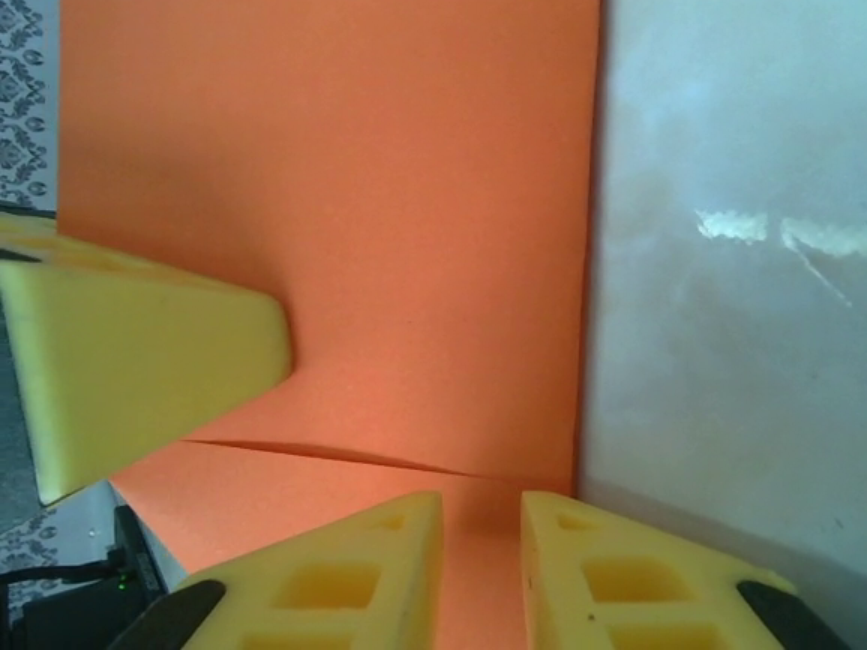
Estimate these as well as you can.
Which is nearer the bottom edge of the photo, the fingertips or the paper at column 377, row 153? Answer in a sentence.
The fingertips are closer to the bottom edge than the paper at column 377, row 153.
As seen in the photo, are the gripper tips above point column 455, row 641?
Yes.
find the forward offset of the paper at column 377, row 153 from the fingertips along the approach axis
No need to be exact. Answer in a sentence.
Along where the gripper points, the separation between its tips and the paper at column 377, row 153 is 4cm.
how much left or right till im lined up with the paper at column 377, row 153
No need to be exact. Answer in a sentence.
The lateral move that lines the hand up with the paper at column 377, row 153 is 2cm left.
